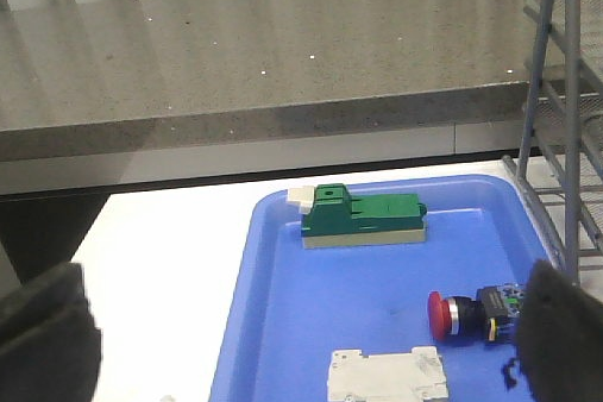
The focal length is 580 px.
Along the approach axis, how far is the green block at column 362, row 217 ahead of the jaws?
399 millimeters
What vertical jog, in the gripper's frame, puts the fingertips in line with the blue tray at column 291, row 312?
down: 205 millimeters
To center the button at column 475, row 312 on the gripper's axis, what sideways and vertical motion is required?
right: 121 millimeters; down: 170 millimeters
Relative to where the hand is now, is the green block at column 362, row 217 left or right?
right
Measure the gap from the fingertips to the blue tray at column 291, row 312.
384 millimeters
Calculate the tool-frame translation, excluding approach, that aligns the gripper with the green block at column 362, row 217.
right: 50 millimeters; down: 151 millimeters
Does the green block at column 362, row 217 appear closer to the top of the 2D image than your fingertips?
yes
